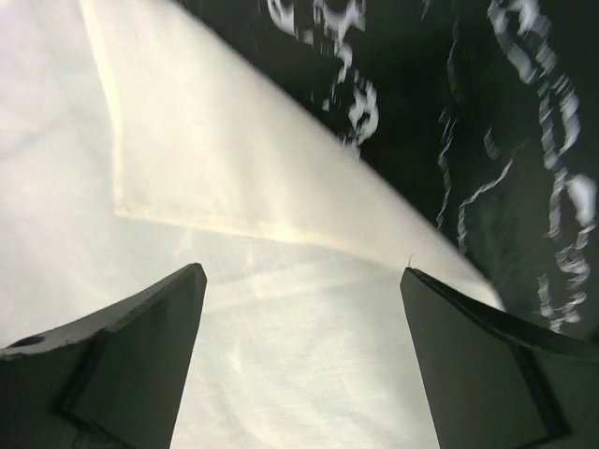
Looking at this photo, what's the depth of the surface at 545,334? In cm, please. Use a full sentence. The range from the camera to the surface at 545,334 is 8.2 centimetres.
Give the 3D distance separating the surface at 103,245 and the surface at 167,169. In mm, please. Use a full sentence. From the surface at 103,245 to the surface at 167,169 it is 84 millimetres.
